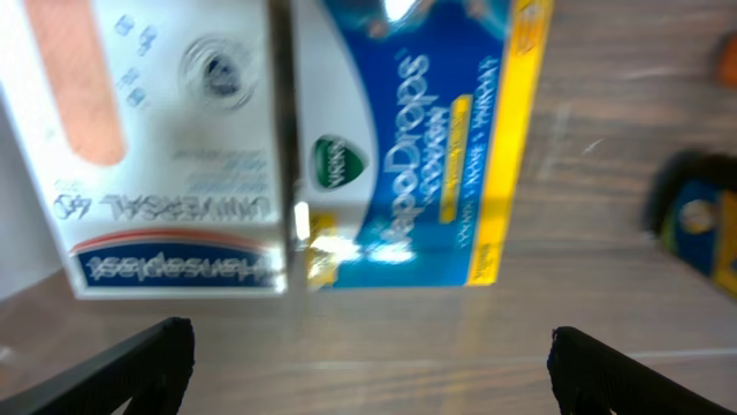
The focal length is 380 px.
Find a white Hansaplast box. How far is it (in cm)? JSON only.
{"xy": [136, 76], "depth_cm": 10.8}
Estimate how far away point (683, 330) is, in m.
0.227
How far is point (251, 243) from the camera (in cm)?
13.6
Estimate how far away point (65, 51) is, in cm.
10.4
